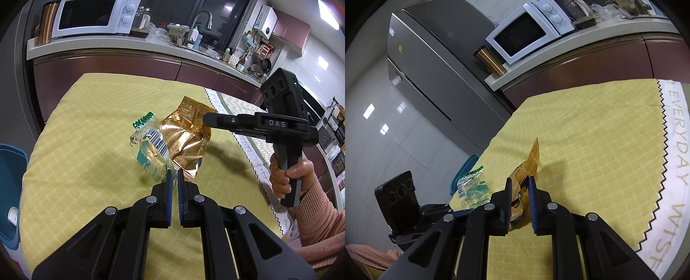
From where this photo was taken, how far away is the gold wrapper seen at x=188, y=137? 16.1 centimetres.
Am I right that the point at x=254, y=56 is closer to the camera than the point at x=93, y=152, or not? No.
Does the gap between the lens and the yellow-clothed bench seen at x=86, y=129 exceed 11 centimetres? Yes.
